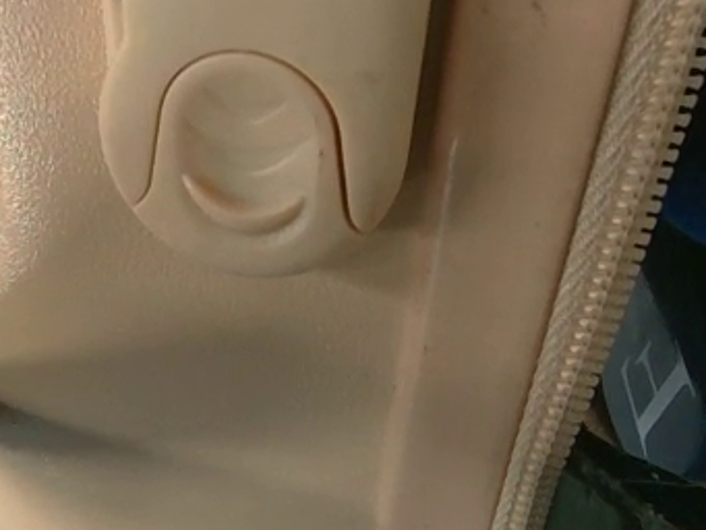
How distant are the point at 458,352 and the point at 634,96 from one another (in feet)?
0.118

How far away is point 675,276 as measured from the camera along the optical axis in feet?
0.727

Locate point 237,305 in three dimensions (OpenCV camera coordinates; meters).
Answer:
(-0.015, 0.005, 0.114)

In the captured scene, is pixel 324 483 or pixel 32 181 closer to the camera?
pixel 32 181

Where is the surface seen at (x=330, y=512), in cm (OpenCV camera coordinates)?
(-0.4, 3.6, 13.1)

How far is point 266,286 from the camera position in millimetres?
112

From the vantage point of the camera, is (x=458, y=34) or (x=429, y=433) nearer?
(x=458, y=34)

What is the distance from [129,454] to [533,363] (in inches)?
2.38

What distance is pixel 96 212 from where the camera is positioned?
0.108m

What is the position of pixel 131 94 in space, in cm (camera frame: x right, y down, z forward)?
(-2.2, -1.7, 8.8)

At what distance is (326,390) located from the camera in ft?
0.391

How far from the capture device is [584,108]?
0.094 meters

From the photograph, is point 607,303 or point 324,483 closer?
point 607,303

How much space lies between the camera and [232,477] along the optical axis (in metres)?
0.131

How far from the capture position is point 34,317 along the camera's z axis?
4.63 inches

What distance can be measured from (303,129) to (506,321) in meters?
0.036

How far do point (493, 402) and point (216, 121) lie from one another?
0.051m

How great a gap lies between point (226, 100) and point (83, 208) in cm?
3.0

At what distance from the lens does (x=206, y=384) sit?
12.2 centimetres

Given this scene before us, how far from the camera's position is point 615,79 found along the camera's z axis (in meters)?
0.092

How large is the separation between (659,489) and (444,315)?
29mm
